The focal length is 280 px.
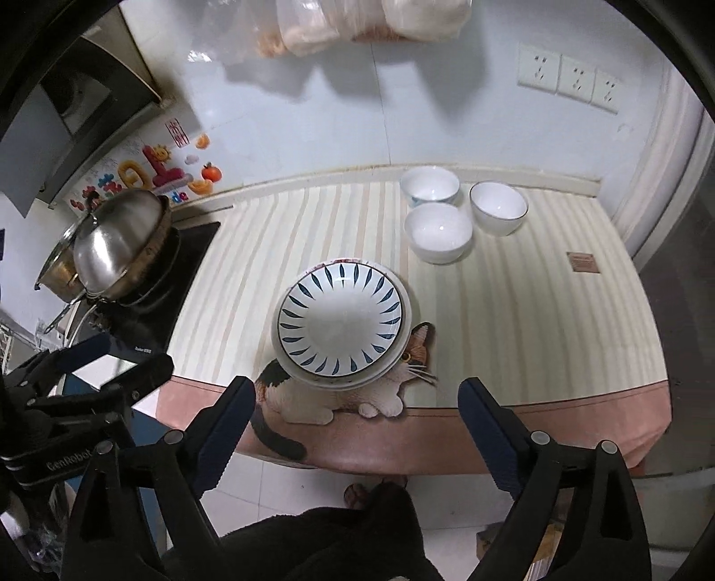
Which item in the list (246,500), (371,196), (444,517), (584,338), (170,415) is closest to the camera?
(584,338)

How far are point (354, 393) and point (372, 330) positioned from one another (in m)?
0.092

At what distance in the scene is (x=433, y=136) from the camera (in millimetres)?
472

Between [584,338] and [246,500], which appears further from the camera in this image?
[246,500]

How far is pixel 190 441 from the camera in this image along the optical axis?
2.70 inches

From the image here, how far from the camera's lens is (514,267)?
1.389 ft

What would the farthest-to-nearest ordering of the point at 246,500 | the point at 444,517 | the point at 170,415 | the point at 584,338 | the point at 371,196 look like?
the point at 246,500 > the point at 444,517 > the point at 371,196 > the point at 170,415 > the point at 584,338

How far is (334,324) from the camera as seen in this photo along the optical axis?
411 millimetres

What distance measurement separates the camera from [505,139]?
17.27 inches

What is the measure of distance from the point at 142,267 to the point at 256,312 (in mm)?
272

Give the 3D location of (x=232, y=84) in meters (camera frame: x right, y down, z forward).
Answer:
(-0.246, -0.431, 0.374)

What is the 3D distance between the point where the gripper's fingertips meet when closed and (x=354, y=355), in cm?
24.6

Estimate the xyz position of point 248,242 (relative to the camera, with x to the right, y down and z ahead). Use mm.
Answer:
(-242, -137, 572)

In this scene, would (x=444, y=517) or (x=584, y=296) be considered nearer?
(x=584, y=296)

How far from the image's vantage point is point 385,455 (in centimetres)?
32.0

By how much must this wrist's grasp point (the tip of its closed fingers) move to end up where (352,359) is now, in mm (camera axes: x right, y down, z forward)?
(-7, 39, 239)

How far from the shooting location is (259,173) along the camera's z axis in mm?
590

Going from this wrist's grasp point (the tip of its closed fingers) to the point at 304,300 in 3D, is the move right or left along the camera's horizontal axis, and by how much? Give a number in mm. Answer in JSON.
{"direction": "left", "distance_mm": 83}

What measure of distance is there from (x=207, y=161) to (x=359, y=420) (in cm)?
66.0

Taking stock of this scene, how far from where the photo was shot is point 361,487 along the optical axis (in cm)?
91.5

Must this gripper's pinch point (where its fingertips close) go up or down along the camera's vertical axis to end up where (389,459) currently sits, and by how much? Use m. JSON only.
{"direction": "down", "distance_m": 0.165}

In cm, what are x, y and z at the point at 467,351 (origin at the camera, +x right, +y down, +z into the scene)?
(15.9, 6.8, 37.1)

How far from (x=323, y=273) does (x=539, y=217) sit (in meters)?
0.456

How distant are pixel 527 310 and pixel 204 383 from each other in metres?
0.554

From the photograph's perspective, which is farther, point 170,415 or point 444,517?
point 444,517

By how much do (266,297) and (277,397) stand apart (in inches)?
7.26

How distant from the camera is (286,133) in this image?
492 millimetres
